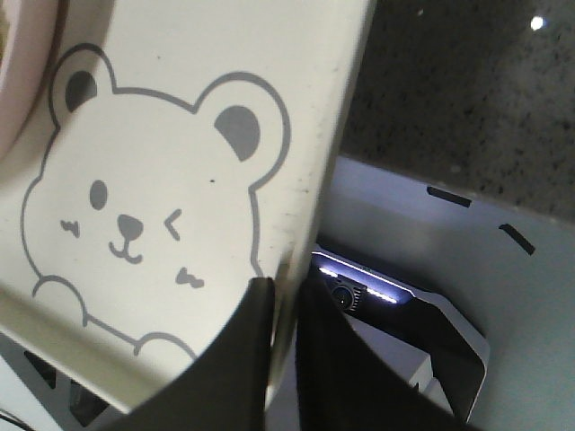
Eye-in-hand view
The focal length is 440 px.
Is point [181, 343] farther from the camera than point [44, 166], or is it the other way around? point [44, 166]
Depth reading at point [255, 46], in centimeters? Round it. Estimated at 13 cm.
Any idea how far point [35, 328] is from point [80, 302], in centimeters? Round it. About 2 cm, straight-line.
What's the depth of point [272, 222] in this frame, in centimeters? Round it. Point [272, 222] sits about 13 cm away.
